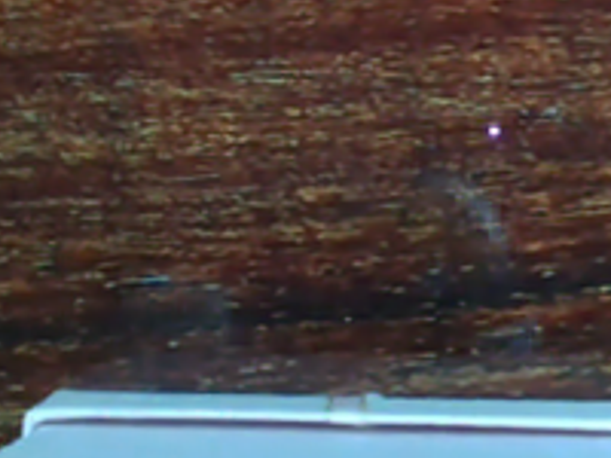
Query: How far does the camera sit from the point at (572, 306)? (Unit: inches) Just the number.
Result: 14.0
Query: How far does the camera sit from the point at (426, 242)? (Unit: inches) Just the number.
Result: 14.1
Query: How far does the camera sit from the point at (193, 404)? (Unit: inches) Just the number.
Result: 13.6
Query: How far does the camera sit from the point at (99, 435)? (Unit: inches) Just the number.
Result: 12.9
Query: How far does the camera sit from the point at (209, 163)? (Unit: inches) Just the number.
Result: 14.2
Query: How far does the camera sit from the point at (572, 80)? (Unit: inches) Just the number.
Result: 13.9
